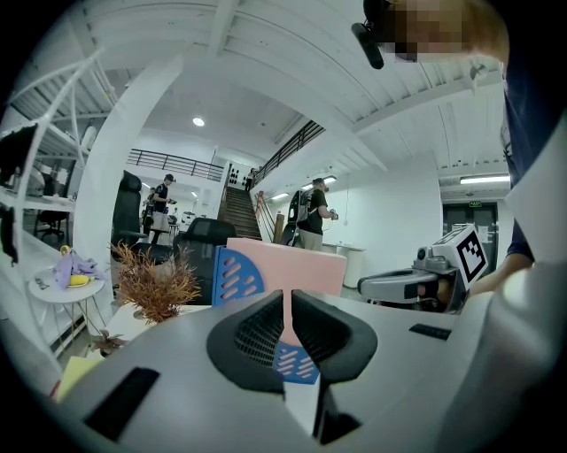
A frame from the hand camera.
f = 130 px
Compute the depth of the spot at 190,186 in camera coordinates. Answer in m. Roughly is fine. 4.8 metres.
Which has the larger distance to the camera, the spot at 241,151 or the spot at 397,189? The spot at 241,151.
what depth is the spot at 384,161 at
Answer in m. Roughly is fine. 2.1 metres.
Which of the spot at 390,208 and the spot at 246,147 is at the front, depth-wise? The spot at 390,208.
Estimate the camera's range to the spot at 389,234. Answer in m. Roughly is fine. 2.1 metres.
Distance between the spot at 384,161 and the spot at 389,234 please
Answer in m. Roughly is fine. 1.4 metres.
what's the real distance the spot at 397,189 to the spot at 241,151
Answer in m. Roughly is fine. 6.2 metres.
